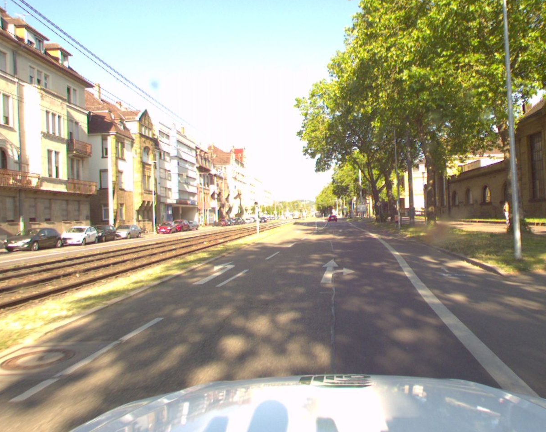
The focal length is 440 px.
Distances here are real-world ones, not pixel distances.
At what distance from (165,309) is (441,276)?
273 inches

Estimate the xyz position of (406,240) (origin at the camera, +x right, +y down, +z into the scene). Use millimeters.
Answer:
(8056, 1458, 25175)

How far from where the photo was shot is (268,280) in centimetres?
1107

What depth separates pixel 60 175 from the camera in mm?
40943

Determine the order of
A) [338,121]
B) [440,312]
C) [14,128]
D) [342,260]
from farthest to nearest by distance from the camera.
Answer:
[338,121]
[14,128]
[342,260]
[440,312]

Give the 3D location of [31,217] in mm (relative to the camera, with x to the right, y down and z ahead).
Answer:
(-19213, 81, 38563)

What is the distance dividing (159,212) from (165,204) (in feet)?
9.04

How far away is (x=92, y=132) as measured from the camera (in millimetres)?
53177

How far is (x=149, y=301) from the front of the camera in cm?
868

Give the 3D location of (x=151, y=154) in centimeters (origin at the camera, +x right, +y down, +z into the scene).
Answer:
(-1586, -817, 6167)

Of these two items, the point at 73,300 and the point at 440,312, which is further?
the point at 73,300

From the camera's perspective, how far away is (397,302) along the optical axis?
7.75 meters

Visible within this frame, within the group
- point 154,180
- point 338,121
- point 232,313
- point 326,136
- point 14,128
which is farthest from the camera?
point 154,180

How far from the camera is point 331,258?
16130 millimetres

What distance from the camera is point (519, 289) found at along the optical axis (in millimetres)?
8696

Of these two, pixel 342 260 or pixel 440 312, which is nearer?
pixel 440 312

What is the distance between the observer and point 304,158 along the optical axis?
5051 centimetres

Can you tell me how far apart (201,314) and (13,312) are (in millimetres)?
4071

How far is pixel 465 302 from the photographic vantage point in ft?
24.6

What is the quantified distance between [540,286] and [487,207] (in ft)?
124

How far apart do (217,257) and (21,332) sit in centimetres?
1090

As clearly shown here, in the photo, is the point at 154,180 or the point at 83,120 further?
the point at 154,180

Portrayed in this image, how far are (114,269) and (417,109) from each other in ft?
39.3
